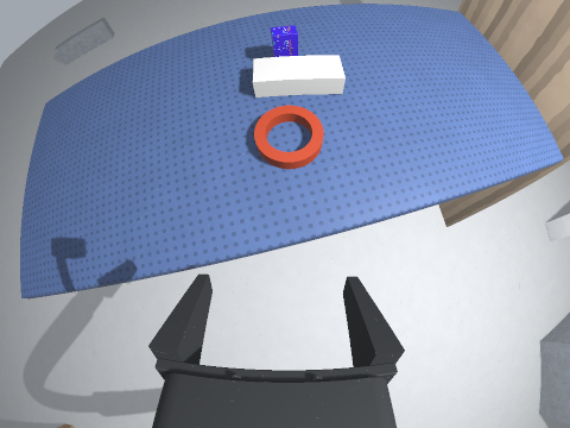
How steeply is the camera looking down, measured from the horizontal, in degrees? 74
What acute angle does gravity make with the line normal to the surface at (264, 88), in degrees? 90
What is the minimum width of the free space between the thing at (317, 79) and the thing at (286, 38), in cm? 1.6
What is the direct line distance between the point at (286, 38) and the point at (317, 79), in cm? 10.3
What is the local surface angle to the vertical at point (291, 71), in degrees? 90
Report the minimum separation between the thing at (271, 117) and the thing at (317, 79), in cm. 4.4
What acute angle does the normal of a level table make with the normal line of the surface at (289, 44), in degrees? 90
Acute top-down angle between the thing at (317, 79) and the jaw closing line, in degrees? 3
